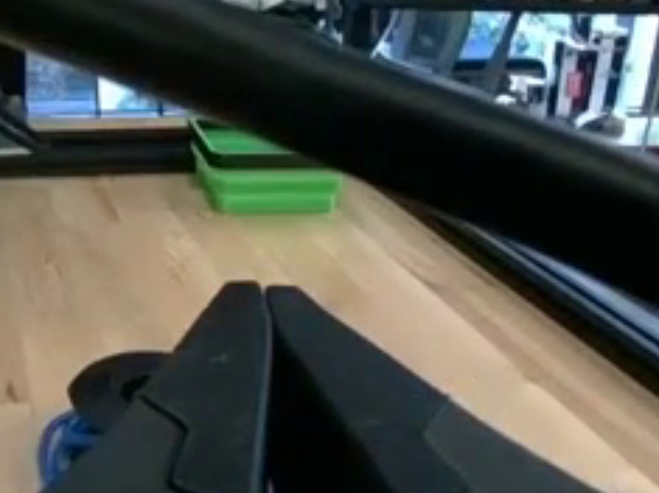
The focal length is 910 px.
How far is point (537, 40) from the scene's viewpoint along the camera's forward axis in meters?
3.637

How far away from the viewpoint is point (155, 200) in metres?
0.708

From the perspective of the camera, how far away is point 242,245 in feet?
2.104

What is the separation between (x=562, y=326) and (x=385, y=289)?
0.106m

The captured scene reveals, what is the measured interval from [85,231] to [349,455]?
590 mm

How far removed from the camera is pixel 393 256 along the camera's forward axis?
65.0 cm

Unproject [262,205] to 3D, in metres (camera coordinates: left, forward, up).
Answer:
(0.055, 0.709, 0.032)

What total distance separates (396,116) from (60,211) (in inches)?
25.25

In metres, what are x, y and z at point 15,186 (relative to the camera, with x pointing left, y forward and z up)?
(0.255, 0.703, 0.048)

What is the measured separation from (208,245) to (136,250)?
53 mm

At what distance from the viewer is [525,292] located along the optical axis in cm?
61.7

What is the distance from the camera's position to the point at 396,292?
1.953 feet

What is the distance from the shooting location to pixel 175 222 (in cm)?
66.8

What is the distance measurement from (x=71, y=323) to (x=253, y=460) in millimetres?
464

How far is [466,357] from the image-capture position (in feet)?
1.730

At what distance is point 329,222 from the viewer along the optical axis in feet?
2.302

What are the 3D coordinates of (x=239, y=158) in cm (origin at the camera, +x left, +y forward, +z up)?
(7.4, 72.2, 7.1)
